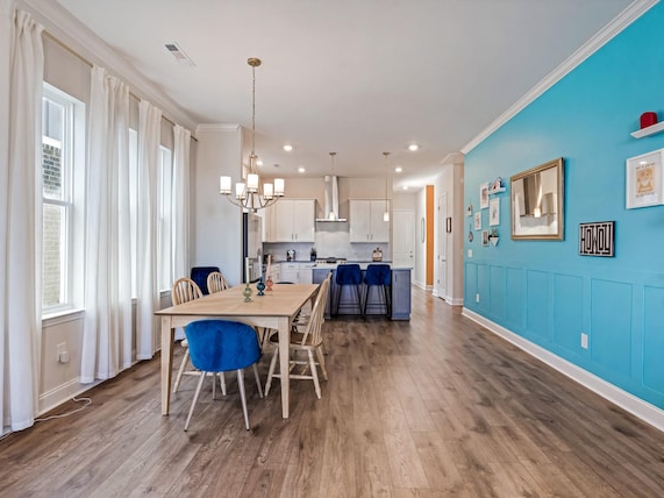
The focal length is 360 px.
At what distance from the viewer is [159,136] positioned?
4.16 meters

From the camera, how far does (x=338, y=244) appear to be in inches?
335

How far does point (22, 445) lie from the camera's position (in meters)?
2.22

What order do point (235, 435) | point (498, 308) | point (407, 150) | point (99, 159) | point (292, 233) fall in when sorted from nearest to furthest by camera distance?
point (235, 435), point (99, 159), point (498, 308), point (407, 150), point (292, 233)

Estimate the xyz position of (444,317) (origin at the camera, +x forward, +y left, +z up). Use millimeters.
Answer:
(6109, -1948, -1172)

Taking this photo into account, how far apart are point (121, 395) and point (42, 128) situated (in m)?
2.13

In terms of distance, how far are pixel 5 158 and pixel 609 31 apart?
4418mm

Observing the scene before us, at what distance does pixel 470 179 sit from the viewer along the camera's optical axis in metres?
6.02

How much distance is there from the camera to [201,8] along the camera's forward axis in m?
2.66

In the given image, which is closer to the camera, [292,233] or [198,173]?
[198,173]

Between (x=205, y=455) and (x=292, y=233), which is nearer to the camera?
(x=205, y=455)

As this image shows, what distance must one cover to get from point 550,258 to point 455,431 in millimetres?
2266

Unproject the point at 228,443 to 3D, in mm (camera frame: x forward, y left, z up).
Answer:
(2225, 639, -1208)

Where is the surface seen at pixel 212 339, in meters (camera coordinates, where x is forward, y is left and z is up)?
(2.34, 0.78, -0.59)

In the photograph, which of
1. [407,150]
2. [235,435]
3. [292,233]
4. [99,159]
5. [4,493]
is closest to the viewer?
[4,493]

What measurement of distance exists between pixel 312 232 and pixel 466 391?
5.73m

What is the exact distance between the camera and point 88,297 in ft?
10.0

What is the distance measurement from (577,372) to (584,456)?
1391mm

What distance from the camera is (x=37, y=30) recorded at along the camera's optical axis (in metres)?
2.49

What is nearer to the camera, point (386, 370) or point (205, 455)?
point (205, 455)

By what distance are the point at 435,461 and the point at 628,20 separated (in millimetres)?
3393

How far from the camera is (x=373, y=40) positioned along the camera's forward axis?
3.02 m

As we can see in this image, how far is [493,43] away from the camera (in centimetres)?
303
